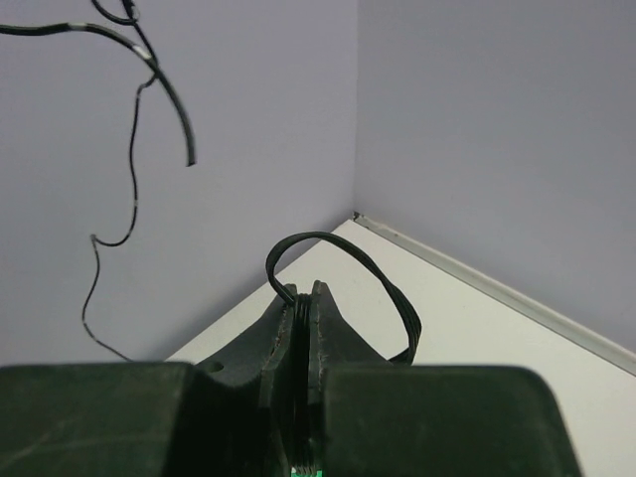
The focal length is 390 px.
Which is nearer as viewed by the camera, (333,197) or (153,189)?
(153,189)

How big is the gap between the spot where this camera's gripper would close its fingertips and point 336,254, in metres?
0.63

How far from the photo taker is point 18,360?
0.45 m

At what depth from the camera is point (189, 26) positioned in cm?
41.5

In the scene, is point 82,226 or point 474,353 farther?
point 474,353

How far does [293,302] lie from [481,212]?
2.013 ft

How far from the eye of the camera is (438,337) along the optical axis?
2.069 ft

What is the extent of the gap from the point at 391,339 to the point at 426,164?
307 millimetres

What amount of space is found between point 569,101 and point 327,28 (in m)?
0.34

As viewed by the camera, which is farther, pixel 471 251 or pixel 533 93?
pixel 471 251

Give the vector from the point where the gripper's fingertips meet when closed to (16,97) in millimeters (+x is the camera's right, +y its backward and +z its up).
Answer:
(-258, -187, 143)

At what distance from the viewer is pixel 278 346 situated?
86 mm

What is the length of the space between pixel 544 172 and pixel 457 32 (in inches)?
9.00

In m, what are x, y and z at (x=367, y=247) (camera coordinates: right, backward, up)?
(0.094, -0.786, -0.013)

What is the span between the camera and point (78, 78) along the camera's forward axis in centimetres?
36.3

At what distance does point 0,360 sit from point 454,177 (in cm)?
67.4

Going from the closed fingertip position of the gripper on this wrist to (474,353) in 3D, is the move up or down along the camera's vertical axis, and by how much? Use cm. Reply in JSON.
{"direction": "down", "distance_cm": 15.5}

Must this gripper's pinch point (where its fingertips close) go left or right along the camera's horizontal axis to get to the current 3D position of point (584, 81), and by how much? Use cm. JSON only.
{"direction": "right", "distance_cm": 31.8}

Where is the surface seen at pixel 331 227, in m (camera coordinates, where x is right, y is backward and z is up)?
(0.024, -0.829, 0.030)

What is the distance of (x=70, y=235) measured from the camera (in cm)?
42.7

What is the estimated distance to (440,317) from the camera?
25.91 inches

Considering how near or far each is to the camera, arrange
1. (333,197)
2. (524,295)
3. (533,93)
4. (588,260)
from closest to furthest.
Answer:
(533,93), (588,260), (524,295), (333,197)

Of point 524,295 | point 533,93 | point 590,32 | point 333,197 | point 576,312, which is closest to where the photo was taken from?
point 590,32

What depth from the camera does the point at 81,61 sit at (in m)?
0.36

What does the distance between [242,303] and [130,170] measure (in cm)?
32.2

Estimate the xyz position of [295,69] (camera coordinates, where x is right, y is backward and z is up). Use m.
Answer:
(-0.034, -0.552, 0.243)

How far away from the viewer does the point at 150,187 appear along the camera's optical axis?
1.548ft
